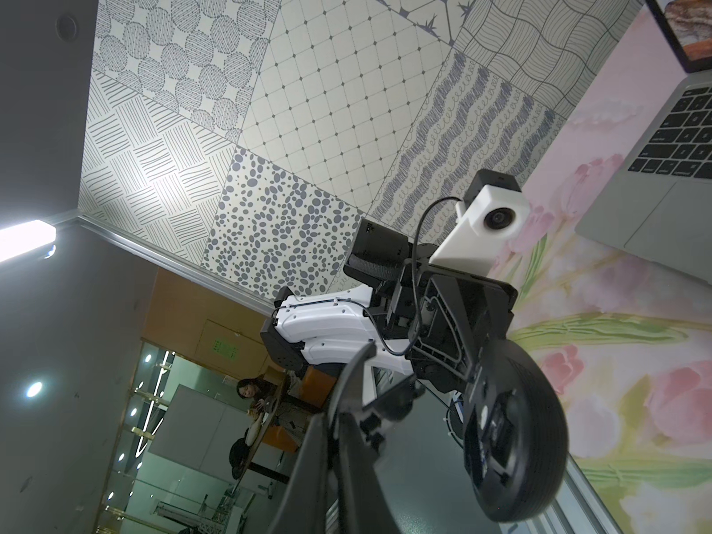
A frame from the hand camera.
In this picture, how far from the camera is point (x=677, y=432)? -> 30.4 centimetres
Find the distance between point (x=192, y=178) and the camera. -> 68.1 centimetres
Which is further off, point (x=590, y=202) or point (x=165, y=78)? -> point (x=165, y=78)
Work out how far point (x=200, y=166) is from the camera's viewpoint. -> 67.1 centimetres
